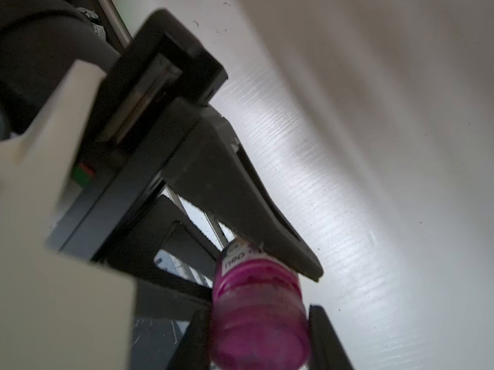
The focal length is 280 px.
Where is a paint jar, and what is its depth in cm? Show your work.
Location: (259, 347)
Edge pixels: (213, 307), (305, 311)
Size in the image = √((305 − 213)² + (311 − 307)²) = 92 px
Actual size ≈ 2.8 cm
Distance = focal length × actual size / size in the image = 280 × 2.8 / 92 = 8.5 cm
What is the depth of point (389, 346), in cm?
21.3
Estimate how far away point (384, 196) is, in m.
0.200
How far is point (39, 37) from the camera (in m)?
0.099
